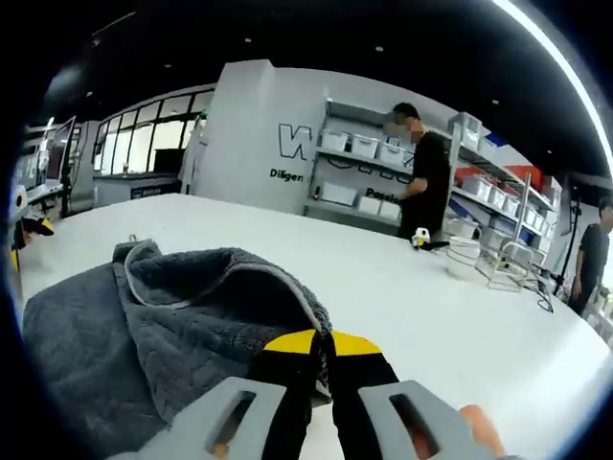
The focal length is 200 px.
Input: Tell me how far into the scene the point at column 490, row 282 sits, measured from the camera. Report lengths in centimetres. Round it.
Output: Around 53 centimetres
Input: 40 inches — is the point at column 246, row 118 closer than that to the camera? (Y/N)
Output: N
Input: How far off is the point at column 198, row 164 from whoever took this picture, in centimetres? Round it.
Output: Around 231 centimetres
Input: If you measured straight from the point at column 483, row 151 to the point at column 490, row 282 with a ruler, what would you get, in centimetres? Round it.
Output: Around 225 centimetres
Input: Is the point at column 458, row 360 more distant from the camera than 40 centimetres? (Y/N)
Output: N
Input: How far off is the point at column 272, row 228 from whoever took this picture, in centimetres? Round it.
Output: Around 68 centimetres
